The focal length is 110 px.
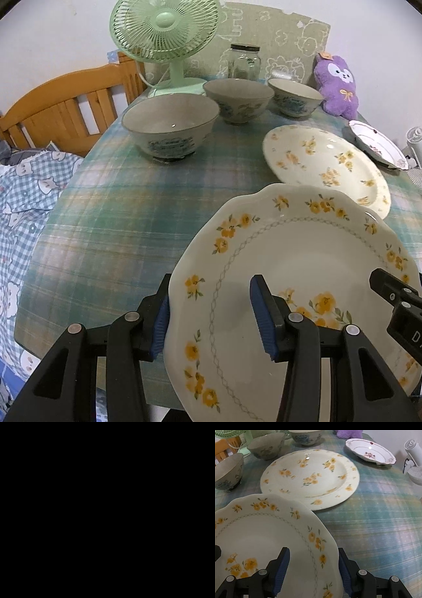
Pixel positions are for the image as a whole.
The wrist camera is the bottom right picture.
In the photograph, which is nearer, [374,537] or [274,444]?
[374,537]

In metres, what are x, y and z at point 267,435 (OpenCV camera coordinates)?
(-0.174, -0.279, 0.301)

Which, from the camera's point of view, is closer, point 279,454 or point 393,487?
point 393,487

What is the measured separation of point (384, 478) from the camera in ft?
0.861

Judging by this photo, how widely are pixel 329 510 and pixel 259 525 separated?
123 mm

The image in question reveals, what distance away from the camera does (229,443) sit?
416 millimetres

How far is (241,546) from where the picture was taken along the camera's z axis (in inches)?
4.98

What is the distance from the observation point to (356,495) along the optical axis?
0.227m

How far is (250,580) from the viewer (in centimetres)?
5.7

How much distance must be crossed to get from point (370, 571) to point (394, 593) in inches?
4.51

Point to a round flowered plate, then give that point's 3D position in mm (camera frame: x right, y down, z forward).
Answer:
[311,478], at (-15, -81, 247)

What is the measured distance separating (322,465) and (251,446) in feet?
0.812

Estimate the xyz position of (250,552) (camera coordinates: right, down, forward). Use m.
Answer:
(-0.088, 0.049, 0.123)

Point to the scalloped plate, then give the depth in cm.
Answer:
(261,535), 13.6 cm

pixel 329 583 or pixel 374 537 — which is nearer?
pixel 329 583

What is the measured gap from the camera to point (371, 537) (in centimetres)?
17.9

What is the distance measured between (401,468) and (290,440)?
0.825m

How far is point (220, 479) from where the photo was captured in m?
0.179

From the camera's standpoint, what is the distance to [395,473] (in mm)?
282
